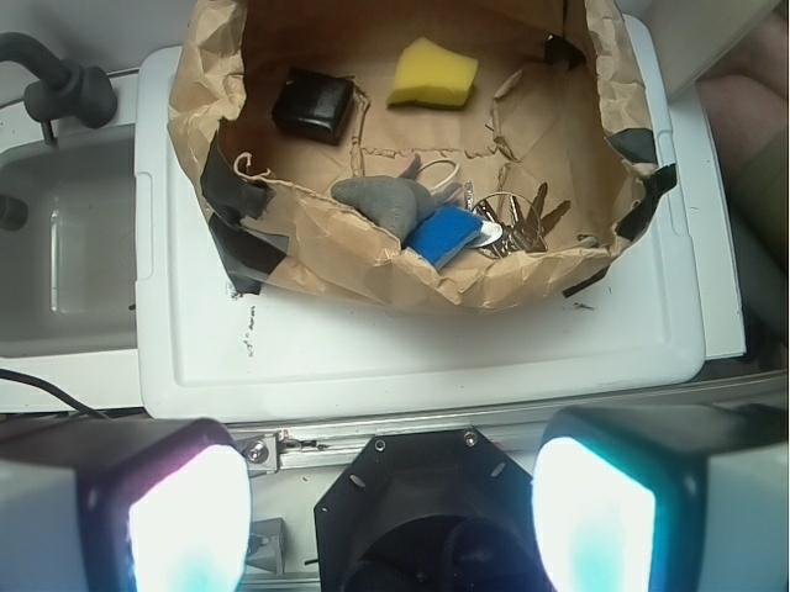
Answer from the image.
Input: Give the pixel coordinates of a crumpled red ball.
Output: This image doesn't seem to have a crumpled red ball in it.
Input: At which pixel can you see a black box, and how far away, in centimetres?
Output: (316,106), 28.4 cm
